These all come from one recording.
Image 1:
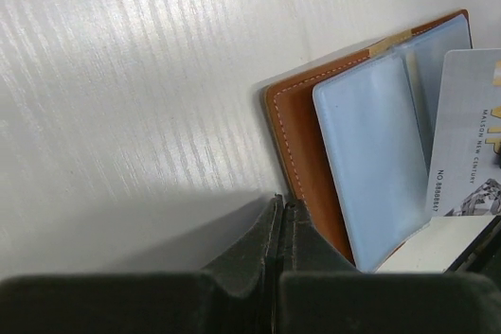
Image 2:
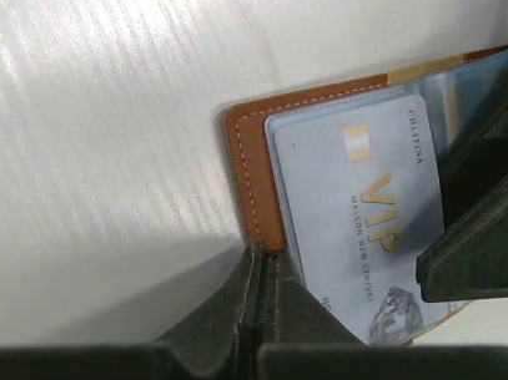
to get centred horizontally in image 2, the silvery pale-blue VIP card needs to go left.
